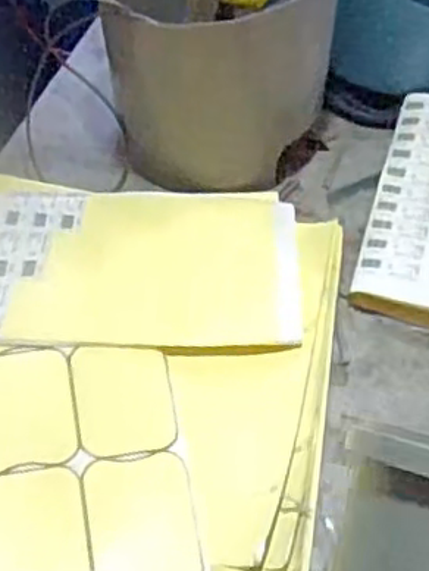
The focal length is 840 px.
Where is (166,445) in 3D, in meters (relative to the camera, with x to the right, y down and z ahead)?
(-0.036, 0.120, 0.629)

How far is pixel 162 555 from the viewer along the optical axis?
1.884ft

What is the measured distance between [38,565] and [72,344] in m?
0.19

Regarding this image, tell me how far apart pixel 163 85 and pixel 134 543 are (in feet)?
1.34

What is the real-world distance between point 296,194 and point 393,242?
125mm

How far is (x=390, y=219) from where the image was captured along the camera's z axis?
2.563ft

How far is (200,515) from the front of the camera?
0.59m

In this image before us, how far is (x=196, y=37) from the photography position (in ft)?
2.35

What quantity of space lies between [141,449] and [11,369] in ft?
0.42

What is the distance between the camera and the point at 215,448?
0.63m

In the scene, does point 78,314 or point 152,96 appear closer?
point 78,314

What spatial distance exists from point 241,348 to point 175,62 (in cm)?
26.1

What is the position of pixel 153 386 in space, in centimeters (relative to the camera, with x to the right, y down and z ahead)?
(-4.8, 8.0, 66.2)

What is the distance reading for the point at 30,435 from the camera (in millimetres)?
625

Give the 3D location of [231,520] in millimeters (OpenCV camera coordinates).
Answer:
(12, 166, 589)

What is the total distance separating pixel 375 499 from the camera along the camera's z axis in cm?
40.2

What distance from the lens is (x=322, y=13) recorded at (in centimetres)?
73.3

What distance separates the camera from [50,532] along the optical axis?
577mm

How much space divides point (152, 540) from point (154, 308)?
0.20m
